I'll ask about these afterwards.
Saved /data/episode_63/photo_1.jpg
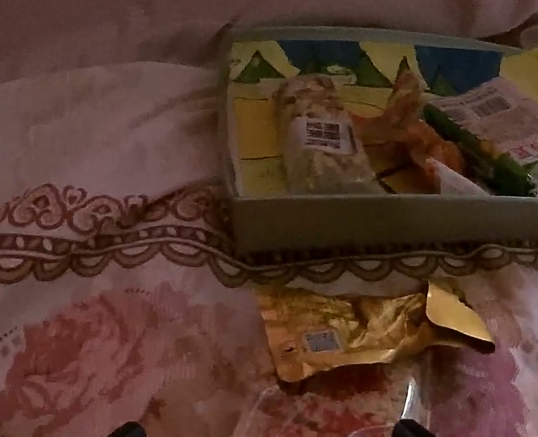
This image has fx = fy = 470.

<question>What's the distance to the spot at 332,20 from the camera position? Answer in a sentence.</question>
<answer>Seen from the camera, the spot at 332,20 lies at a depth of 45.9 cm.</answer>
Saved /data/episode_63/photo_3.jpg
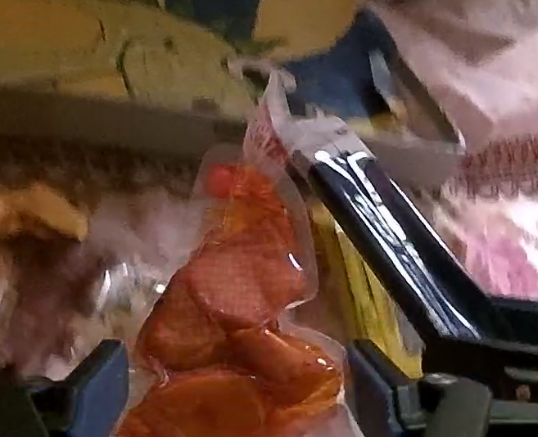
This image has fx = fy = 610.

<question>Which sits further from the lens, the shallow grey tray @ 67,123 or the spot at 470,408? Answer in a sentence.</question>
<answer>Between the shallow grey tray @ 67,123 and the spot at 470,408, the one that lies farther from the camera is the shallow grey tray @ 67,123.</answer>
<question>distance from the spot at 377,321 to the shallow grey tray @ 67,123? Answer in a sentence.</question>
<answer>The spot at 377,321 and the shallow grey tray @ 67,123 are 18.8 cm apart.</answer>
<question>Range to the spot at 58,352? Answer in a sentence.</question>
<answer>The scene depth at the spot at 58,352 is 21.3 cm.</answer>
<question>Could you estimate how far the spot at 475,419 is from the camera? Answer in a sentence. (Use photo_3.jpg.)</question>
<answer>The depth of the spot at 475,419 is 8.8 cm.</answer>
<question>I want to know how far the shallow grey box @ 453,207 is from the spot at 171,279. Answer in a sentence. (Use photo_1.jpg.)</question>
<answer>From the shallow grey box @ 453,207 to the spot at 171,279 it is 13.9 cm.</answer>
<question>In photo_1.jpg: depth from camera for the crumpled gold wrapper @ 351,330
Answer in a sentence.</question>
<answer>The depth of the crumpled gold wrapper @ 351,330 is 17.6 cm.</answer>
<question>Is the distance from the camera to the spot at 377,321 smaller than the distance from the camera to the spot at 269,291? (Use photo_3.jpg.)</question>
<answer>No</answer>
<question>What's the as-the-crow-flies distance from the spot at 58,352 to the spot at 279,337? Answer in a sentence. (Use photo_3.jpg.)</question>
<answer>The spot at 58,352 and the spot at 279,337 sit about 10.2 cm from each other.</answer>
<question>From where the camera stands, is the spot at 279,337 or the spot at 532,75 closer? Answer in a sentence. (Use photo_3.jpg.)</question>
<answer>From the camera's viewpoint, the closer of the spot at 279,337 and the spot at 532,75 is the spot at 279,337.</answer>
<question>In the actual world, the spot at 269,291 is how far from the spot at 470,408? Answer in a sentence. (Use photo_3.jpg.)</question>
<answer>Between the spot at 269,291 and the spot at 470,408, the distance is 7.7 cm.</answer>
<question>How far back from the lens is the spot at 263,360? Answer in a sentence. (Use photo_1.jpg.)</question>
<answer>The spot at 263,360 appears at a camera distance of 17.8 cm.</answer>
